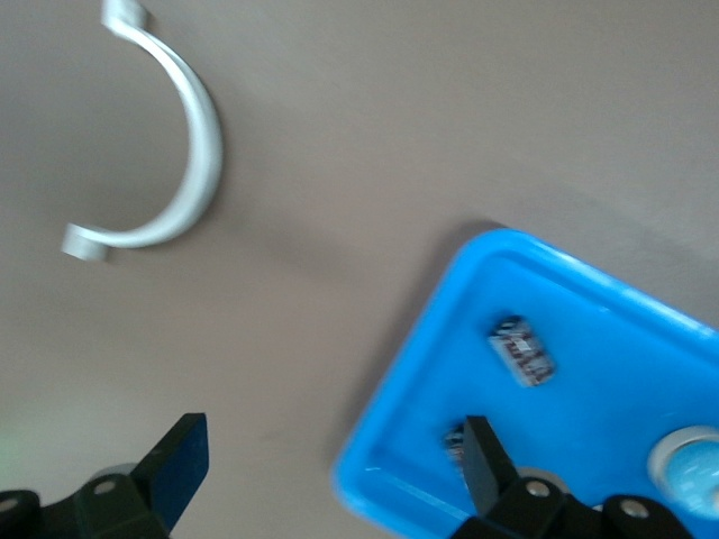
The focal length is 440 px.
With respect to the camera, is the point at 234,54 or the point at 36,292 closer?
the point at 234,54

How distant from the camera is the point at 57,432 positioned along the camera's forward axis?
0.42 meters

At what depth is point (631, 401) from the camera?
1.109 ft

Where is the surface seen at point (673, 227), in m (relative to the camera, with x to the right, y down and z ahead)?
(0.220, -0.033, 0.306)

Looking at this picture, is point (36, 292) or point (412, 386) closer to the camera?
point (412, 386)

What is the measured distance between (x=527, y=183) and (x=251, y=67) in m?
0.22

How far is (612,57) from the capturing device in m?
0.29

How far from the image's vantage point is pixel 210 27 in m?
0.32

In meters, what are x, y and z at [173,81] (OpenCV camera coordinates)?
(-0.144, -0.147, 0.328)

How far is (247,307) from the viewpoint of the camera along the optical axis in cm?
36.2

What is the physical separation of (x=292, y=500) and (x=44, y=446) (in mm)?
253

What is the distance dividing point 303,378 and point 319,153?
0.612 ft

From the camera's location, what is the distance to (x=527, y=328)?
0.31 m

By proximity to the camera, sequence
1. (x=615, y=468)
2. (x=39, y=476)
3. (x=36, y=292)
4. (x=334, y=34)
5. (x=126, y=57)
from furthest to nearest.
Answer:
(x=39, y=476) → (x=36, y=292) → (x=615, y=468) → (x=126, y=57) → (x=334, y=34)

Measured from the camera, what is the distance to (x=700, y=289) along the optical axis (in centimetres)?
31.4

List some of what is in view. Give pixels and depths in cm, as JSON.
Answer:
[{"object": "bell", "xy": [691, 466], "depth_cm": 31.9}]

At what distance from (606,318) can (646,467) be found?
5.30 inches

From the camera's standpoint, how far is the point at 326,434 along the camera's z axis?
38.1 centimetres
